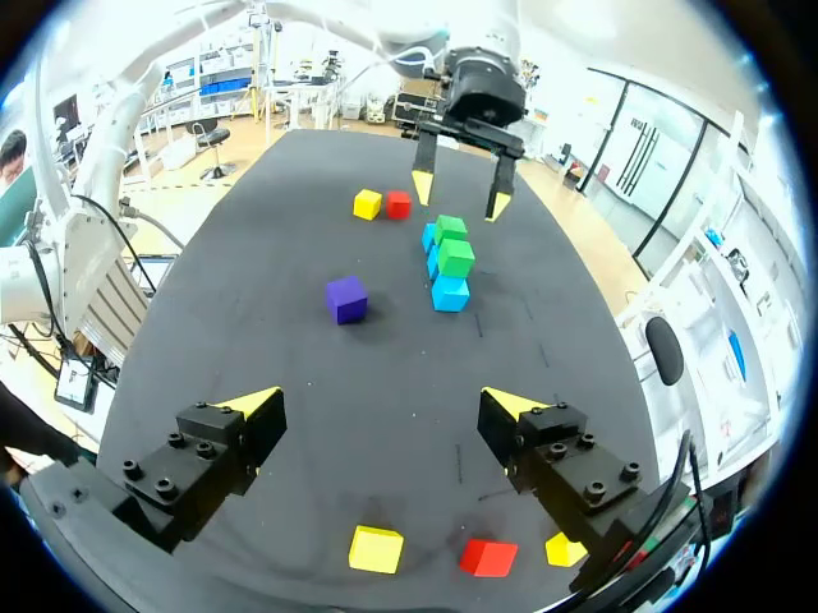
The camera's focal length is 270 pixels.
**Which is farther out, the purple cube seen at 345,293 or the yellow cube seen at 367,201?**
The yellow cube.

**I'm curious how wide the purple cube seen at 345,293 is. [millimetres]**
Approx. 38 millimeters.

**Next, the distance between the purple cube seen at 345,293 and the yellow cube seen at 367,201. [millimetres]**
Approx. 171 millimeters.

